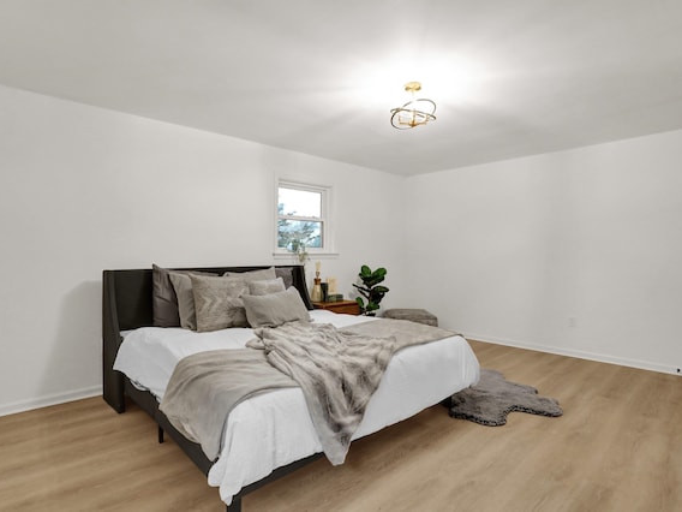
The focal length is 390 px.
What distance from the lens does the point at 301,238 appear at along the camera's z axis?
195 inches

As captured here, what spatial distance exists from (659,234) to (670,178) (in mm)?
577

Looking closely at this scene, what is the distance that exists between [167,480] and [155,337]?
3.12 feet

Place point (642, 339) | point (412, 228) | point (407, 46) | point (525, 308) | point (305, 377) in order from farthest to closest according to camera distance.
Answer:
1. point (412, 228)
2. point (525, 308)
3. point (642, 339)
4. point (407, 46)
5. point (305, 377)

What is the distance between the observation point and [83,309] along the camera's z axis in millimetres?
3185

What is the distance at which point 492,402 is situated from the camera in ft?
10.1

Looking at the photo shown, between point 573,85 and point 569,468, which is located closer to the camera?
point 569,468

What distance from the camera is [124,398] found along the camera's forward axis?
2.90m

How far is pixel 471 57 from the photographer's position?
245cm

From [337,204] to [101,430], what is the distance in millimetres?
3613

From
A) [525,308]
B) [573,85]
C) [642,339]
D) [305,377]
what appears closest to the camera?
[305,377]

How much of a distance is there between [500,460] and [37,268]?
353 centimetres

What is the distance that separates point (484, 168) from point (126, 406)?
195 inches

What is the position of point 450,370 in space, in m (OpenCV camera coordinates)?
(0.77, 0.80, 2.73)

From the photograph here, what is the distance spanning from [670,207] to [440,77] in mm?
3049

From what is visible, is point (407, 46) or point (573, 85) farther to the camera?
point (573, 85)

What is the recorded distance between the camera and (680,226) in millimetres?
3982

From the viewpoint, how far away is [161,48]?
7.68 feet

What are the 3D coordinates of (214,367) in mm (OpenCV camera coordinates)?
(-652, 571, 1981)

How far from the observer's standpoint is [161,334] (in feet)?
8.92

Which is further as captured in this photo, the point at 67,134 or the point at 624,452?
the point at 67,134

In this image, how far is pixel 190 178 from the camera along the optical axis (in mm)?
3798

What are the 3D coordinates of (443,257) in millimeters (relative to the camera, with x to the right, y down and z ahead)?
(1524, 27, 5817)
